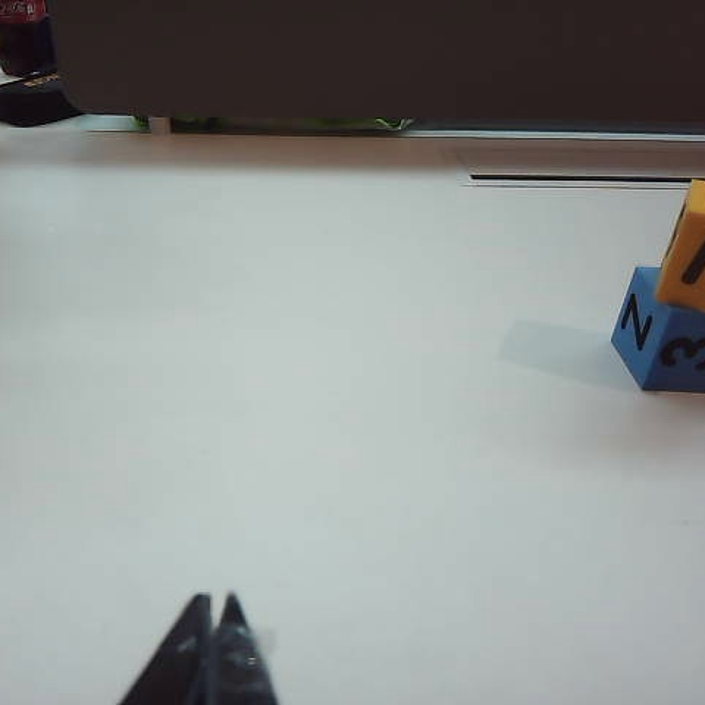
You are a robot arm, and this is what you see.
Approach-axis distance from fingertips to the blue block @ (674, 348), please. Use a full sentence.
The blue block @ (674, 348) lies ahead of the gripper tips, along the gripper axis, by 24.5 centimetres.
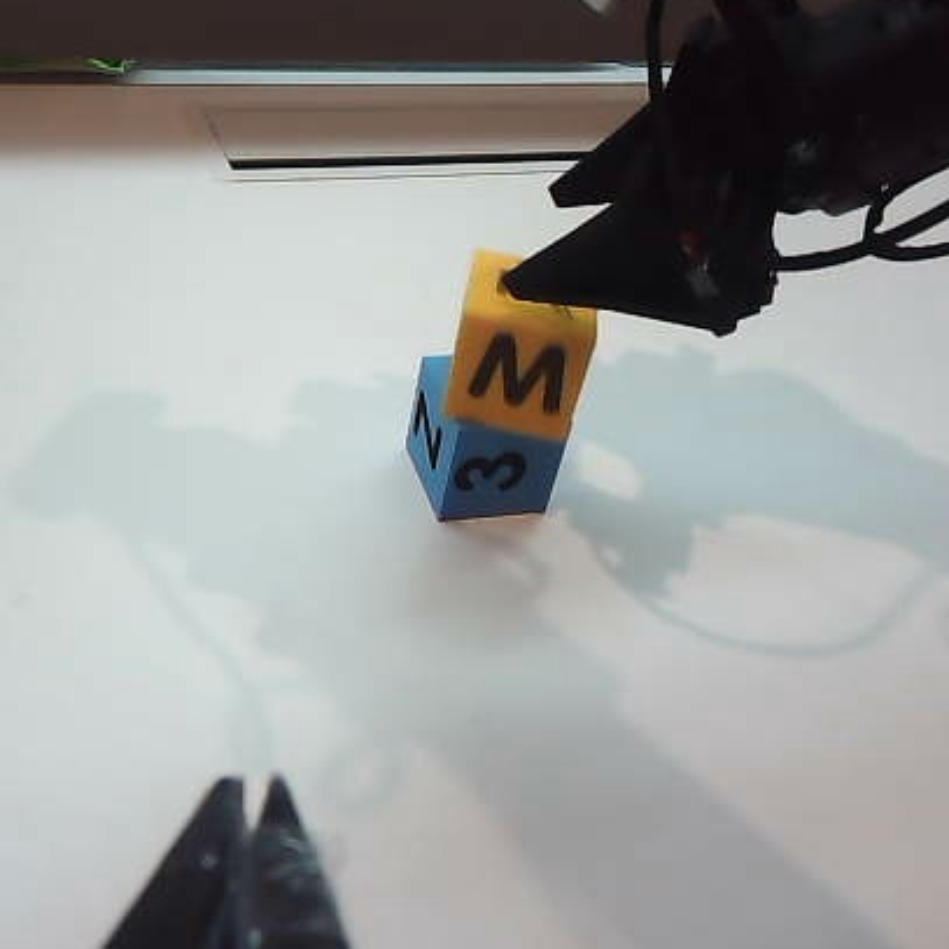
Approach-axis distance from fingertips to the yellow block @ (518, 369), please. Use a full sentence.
The yellow block @ (518, 369) lies ahead of the gripper tips, along the gripper axis, by 29.2 centimetres.
